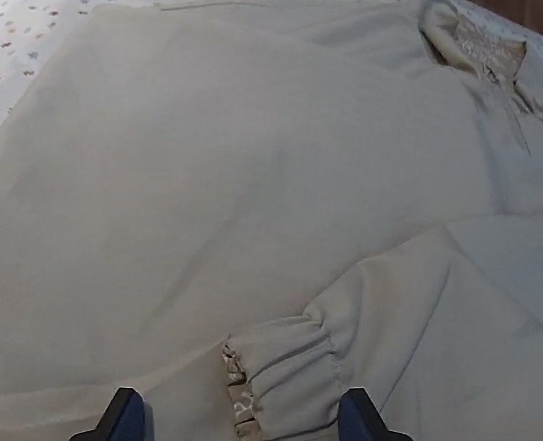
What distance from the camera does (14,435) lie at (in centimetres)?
9.5

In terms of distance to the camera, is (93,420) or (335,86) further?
(335,86)

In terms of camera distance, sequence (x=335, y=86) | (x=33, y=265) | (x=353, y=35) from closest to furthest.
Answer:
1. (x=33, y=265)
2. (x=335, y=86)
3. (x=353, y=35)

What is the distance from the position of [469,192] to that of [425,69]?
0.121m

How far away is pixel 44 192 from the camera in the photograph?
0.521 ft

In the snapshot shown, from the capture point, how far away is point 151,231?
0.156 metres

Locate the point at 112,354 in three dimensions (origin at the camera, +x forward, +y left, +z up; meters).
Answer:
(0.122, 0.053, -0.044)

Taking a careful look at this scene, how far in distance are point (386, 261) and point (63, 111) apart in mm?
177

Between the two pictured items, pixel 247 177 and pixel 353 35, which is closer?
pixel 247 177

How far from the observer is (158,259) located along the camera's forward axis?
148 mm

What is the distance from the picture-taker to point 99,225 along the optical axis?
0.153m

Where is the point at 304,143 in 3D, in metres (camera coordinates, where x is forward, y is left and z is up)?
(0.203, -0.017, 0.040)

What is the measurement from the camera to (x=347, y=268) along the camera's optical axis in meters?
0.164

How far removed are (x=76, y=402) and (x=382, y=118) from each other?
0.211 m

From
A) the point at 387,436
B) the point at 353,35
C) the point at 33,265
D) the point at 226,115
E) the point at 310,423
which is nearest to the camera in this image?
the point at 387,436

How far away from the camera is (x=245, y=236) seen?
0.534 feet

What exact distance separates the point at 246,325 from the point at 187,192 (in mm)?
65

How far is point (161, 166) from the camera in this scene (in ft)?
0.583

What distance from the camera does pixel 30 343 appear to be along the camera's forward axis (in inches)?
4.59

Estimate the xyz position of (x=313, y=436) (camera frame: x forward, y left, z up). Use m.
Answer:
(0.108, -0.014, -0.064)

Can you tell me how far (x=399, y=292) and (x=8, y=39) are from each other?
12.45 inches

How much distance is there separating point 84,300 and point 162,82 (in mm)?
137

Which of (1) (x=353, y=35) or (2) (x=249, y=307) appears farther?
(1) (x=353, y=35)
